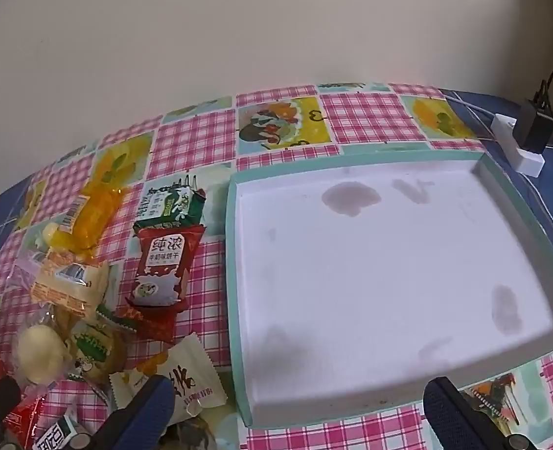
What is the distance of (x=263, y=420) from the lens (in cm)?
16.9

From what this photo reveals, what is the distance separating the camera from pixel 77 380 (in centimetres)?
19.6

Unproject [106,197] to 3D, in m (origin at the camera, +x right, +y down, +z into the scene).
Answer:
(-0.200, -0.042, 0.318)

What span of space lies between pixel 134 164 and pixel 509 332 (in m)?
0.475

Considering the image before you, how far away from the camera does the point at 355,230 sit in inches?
10.30

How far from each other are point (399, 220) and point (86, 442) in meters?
0.275

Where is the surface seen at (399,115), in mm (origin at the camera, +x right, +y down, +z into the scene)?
(170, -164, 389)

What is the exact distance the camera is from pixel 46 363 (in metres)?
0.189

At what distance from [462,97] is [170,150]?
49.0 centimetres

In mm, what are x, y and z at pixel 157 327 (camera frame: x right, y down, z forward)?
(-97, 78, 219)

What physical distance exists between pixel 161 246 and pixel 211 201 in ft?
0.299

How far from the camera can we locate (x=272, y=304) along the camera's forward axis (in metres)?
0.226

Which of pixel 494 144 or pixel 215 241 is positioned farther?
pixel 494 144

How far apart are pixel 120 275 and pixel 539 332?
39.6 centimetres

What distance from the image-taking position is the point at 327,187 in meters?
0.301

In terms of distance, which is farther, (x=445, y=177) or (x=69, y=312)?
(x=445, y=177)

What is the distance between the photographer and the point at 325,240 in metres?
0.259

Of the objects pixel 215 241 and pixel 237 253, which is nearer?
pixel 237 253

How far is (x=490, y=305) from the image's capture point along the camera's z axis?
0.195m

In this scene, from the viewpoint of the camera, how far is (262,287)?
0.237m

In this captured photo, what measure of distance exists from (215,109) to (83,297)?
32.5 cm

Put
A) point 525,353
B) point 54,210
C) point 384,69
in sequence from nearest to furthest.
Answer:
point 525,353
point 54,210
point 384,69

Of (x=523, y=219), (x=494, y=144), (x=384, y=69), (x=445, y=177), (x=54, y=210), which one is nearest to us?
(x=523, y=219)
